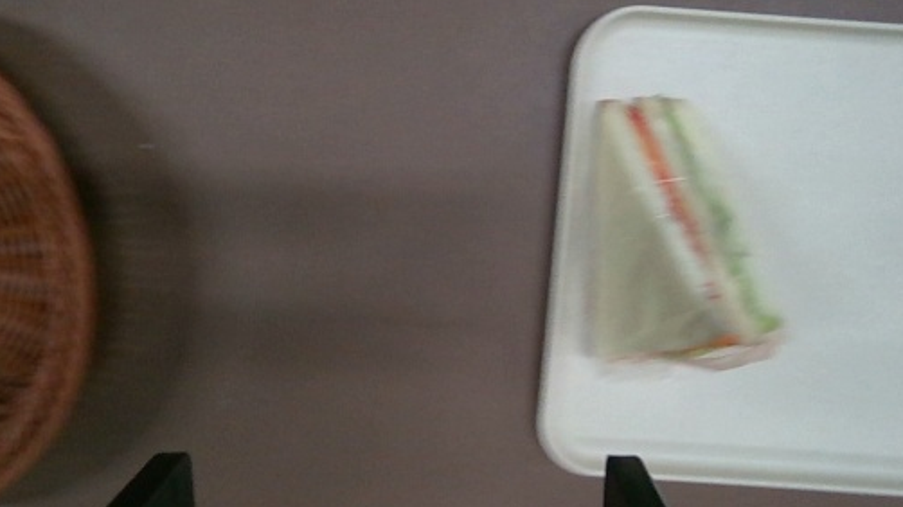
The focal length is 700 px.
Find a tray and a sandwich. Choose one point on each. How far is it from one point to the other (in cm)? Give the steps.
Tray: at (884, 409), depth ≈ 41.0 cm
Sandwich: at (677, 236), depth ≈ 33.1 cm
Offset in the image plane ≈ 18.0 cm
Depth offset = 41.0 − 33.1 = 7.9 cm
Distance = √(offset in the image plane² + depth offset²) = √(18.0² + 7.9²) = 19.7 cm
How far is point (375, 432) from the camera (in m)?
0.420
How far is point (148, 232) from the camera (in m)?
0.402
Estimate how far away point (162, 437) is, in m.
0.422
